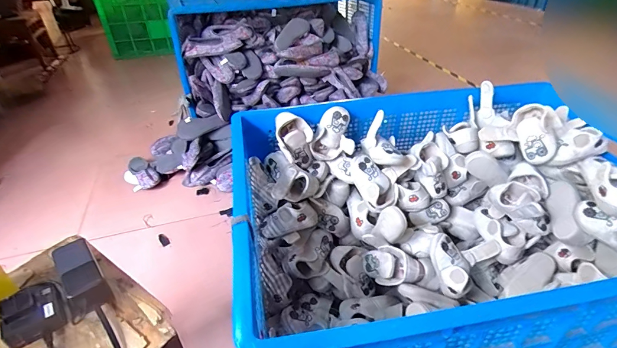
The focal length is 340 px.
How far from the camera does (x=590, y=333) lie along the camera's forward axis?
53.8cm

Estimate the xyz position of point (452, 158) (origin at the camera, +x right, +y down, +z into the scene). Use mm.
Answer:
(381, -40, 903)

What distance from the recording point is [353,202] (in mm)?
907

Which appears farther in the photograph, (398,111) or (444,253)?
(398,111)

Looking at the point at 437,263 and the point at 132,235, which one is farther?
the point at 132,235

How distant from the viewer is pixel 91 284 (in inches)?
21.12

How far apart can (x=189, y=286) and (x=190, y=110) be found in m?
0.891

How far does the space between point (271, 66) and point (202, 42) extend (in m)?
0.343

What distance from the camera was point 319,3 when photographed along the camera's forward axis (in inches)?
68.44

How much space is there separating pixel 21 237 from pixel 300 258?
1406mm

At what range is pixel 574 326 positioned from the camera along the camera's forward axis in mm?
511

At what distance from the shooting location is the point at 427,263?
80.7cm

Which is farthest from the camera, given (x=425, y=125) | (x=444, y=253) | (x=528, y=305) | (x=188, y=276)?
(x=188, y=276)

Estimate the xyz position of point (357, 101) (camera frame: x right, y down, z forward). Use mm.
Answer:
(134, -196, 924)

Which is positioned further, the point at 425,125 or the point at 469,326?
the point at 425,125

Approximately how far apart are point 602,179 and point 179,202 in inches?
56.04

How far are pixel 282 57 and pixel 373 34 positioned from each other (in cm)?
53.5

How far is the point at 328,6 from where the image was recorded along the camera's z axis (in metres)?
1.808

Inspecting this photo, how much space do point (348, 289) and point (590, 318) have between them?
0.448 m

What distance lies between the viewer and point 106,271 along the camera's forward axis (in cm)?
61.8

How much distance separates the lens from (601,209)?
2.276 feet

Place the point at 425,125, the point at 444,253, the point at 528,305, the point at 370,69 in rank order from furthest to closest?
the point at 370,69, the point at 425,125, the point at 444,253, the point at 528,305

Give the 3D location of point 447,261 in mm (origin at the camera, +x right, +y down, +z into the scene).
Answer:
(311, 197, 764)
